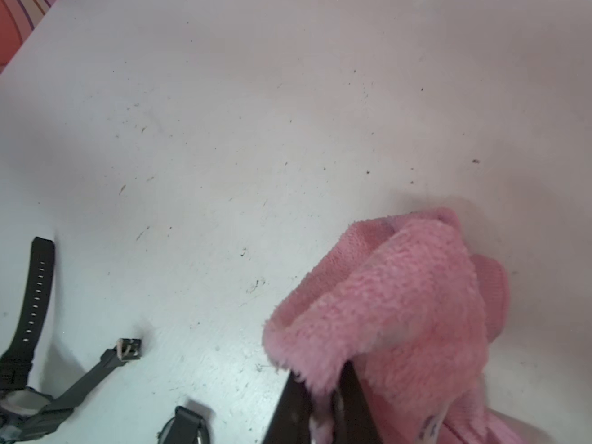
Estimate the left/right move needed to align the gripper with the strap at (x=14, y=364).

Left: 26.3 cm

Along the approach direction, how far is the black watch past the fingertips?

7.2 cm

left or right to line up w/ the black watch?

Left

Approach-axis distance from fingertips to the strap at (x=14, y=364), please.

10.2 cm

